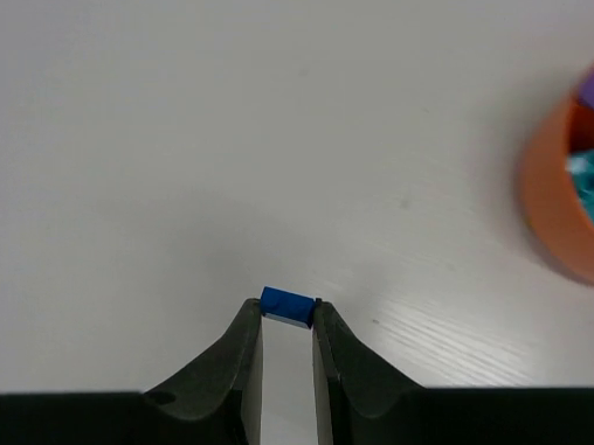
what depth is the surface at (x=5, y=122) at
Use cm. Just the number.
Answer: 40.5
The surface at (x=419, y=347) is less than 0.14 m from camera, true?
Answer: Nope
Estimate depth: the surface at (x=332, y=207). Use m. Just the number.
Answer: 0.353
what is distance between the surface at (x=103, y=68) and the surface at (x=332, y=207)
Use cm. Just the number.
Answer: 23.5
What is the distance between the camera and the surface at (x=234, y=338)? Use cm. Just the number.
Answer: 10.5
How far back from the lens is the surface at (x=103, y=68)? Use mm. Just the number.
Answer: 401
